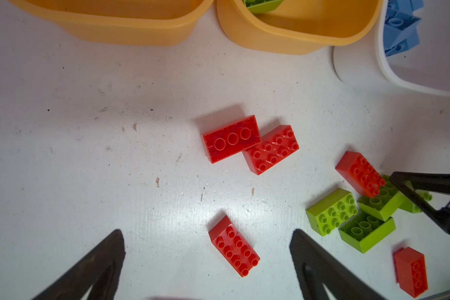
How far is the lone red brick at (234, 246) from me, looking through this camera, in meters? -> 0.21 m
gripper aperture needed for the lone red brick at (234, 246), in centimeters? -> 3 cm
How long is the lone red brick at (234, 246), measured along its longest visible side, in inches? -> 3 in
